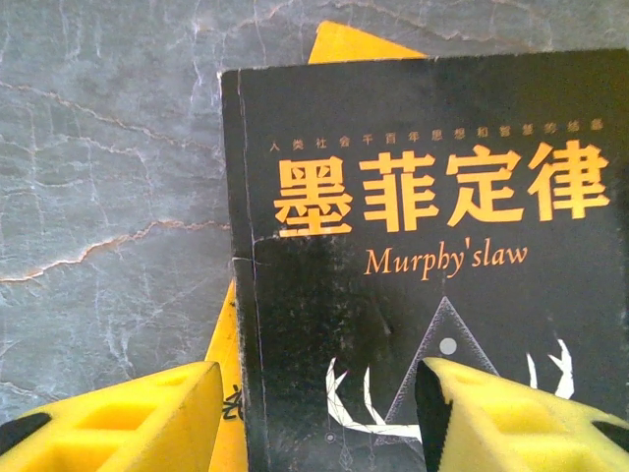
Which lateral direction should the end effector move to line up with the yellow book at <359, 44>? right
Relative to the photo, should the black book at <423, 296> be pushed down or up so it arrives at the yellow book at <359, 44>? up
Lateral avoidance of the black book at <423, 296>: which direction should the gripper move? left
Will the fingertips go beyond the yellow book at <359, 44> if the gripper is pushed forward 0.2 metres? Yep
